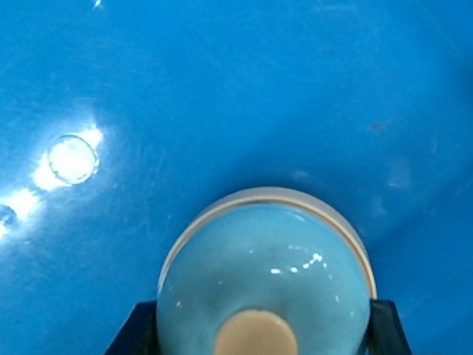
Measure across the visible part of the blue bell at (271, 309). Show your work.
Physical size ≈ 5.6 cm
Endpoints: (157, 287), (366, 329)
Size in pixels = √((366 − 157)² + (329 − 287)²) = 213 px
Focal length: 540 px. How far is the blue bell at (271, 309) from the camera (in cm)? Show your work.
Depth = focal length × physical size / size in pixels = 540 × 5.6 / 213 = 14.2 cm
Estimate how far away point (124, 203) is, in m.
0.17
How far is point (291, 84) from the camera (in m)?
0.17
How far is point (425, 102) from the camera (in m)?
0.17
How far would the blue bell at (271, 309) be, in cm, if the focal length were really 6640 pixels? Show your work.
Depth = focal length × physical size / size in pixels = 6640 × 5.6 / 213 = 174.6 cm
